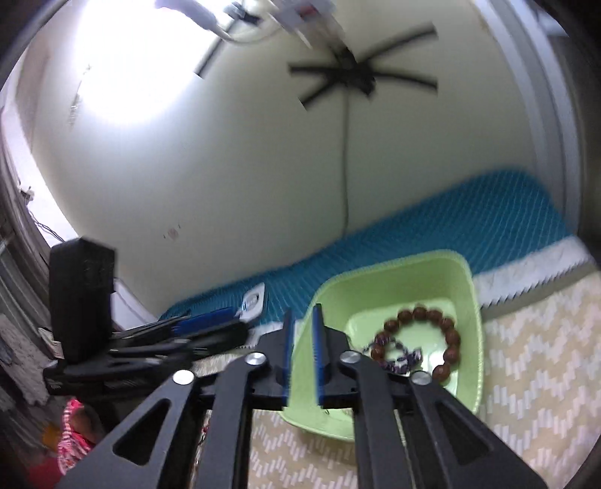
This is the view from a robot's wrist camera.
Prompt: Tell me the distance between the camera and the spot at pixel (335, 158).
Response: about 31.3 centimeters

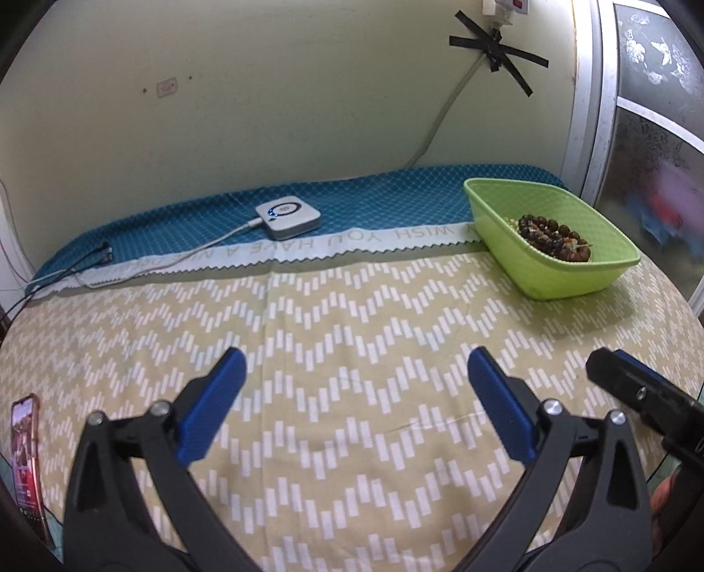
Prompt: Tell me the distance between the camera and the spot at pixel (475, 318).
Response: about 18.3 centimeters

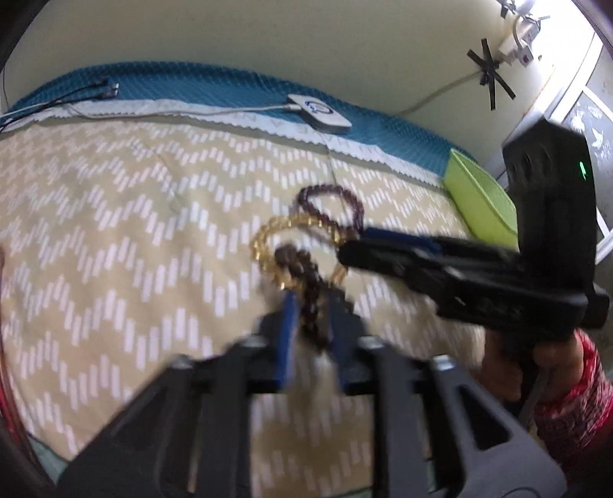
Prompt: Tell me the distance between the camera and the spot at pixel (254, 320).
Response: about 11.3 centimeters

